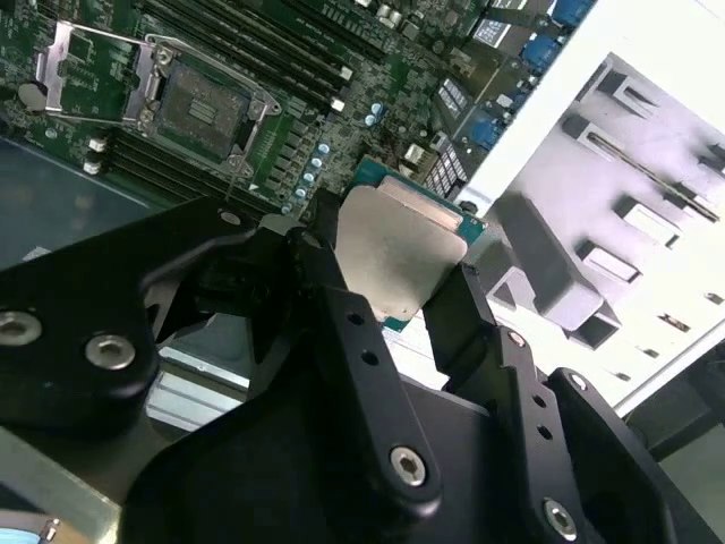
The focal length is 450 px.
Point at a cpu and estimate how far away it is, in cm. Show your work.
Pixel: (397, 255)
Opposite edges: (342, 203), (441, 279)
Size in the image = √((441 - 342)² + (279 - 203)²) = 125 px
True size ≈ 4.2 cm
Depth = focal length × true size / size in the image = 450 × 4.2 / 125 = 15.1 cm
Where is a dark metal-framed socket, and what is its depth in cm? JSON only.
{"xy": [198, 108], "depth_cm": 33.2}
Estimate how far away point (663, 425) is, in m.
1.673
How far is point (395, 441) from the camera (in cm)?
6.3
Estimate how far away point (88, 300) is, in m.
0.066
